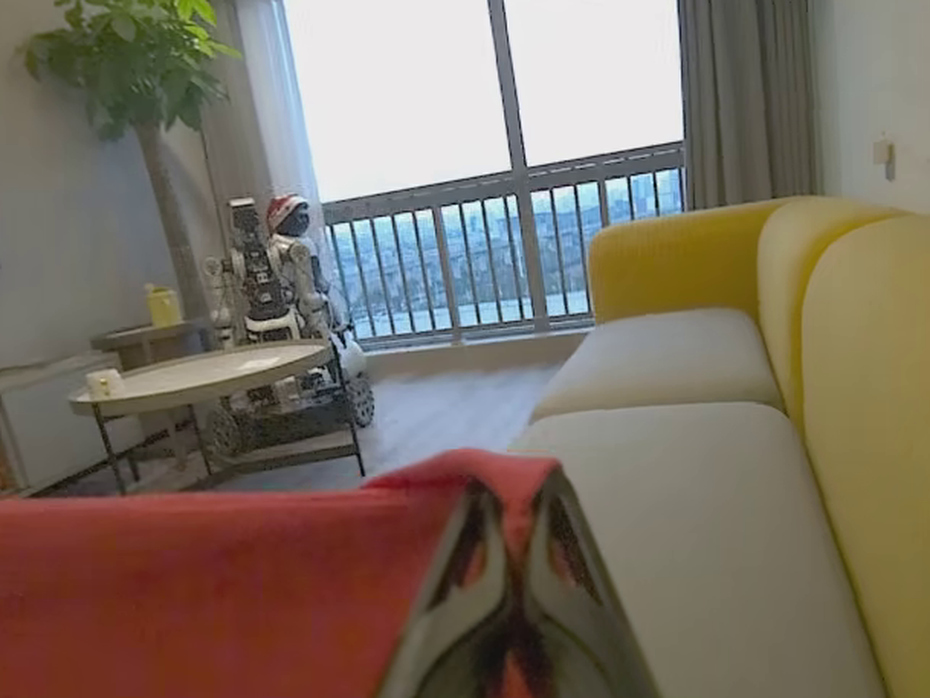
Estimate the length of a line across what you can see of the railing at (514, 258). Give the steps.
Physical span ≈ 81.4 cm
Edge pixels: (500, 174), (526, 328)
Span in pixels = √((526 - 500)² + (328 - 174)²) = 156 px
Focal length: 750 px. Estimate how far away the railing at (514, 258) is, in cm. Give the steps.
Depth = focal length · physical span / span in pixels = 750 · 81.4 / 156 = 391.3 cm
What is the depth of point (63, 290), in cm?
300.8
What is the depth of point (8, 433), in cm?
237.0
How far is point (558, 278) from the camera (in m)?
4.006
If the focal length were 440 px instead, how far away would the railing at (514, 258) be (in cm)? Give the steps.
Depth = focal length · physical span / span in pixels = 440 · 81.4 / 156 = 229.6 cm
